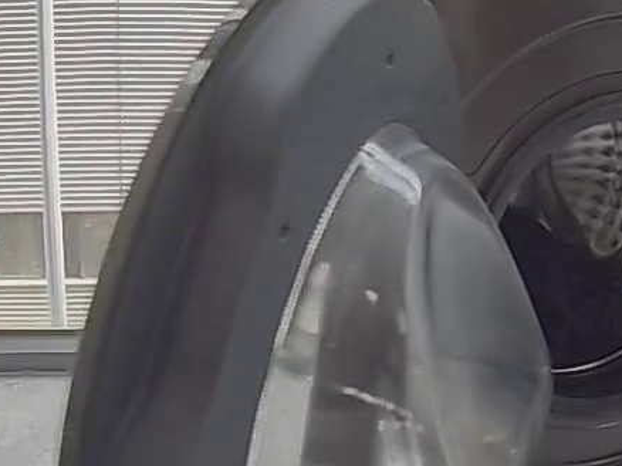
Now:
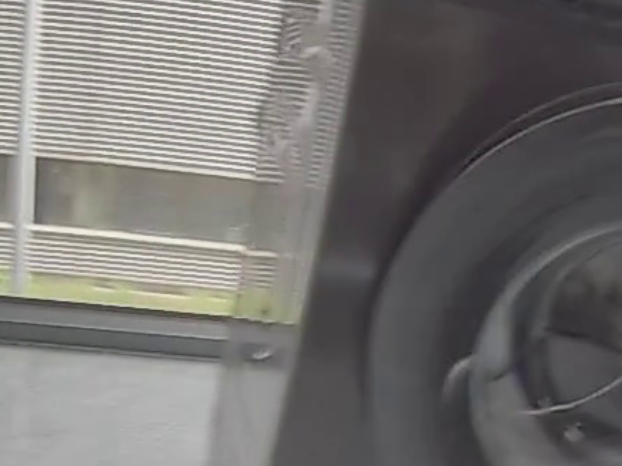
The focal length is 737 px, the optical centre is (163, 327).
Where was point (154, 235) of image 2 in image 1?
hidden
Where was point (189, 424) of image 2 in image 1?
hidden
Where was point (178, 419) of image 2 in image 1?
hidden
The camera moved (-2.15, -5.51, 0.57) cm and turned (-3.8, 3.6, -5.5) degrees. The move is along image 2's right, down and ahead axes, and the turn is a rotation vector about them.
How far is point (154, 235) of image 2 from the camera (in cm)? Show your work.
Same point in image 1: hidden, so can't triangulate
Depth: about 141.8 cm
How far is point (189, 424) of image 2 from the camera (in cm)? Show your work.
Same point in image 1: hidden, so can't triangulate
Depth: about 123.4 cm
